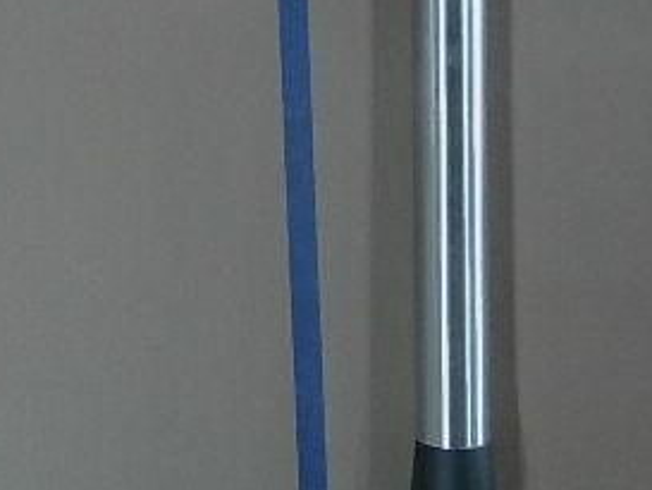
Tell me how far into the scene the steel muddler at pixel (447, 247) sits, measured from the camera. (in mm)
Approximately 379mm.
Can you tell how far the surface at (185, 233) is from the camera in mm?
Approximately 379mm.
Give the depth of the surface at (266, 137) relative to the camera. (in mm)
Approximately 376mm.
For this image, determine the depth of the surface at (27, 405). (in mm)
Approximately 383mm.
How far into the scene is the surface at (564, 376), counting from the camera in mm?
Approximately 398mm.
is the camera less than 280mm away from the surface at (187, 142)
Nope.
